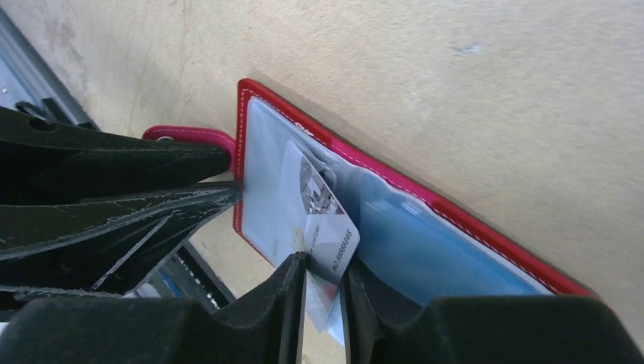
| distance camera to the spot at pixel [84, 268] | 148 mm. |
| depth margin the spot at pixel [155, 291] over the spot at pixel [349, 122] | 260 mm. |
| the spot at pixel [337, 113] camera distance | 130 mm. |
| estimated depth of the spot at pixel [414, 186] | 116 mm. |
